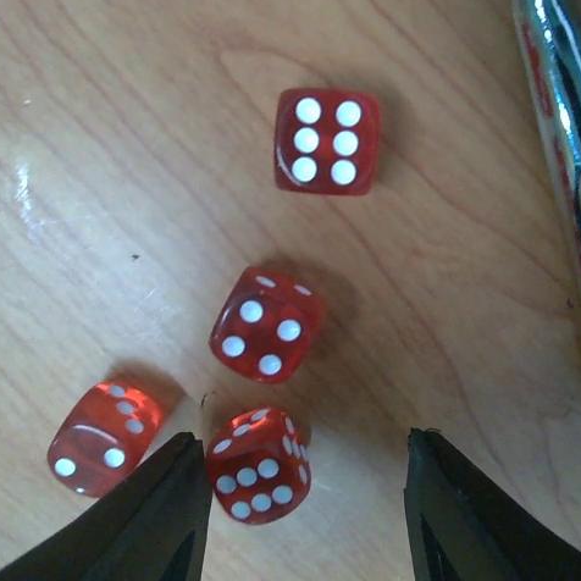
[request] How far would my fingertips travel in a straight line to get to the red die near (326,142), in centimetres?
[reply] 6
